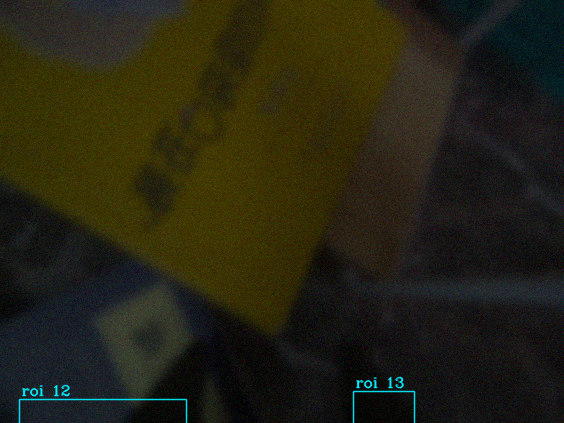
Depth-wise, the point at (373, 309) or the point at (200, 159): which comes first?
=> The point at (200, 159)
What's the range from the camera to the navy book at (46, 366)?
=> Roughly 8.7 cm
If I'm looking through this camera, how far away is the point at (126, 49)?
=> Roughly 9.1 cm
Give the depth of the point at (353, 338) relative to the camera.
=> Roughly 15.0 cm
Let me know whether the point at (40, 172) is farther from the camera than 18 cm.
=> No
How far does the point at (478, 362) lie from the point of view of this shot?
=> Roughly 17.4 cm
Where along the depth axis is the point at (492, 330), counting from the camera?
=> Roughly 18.5 cm
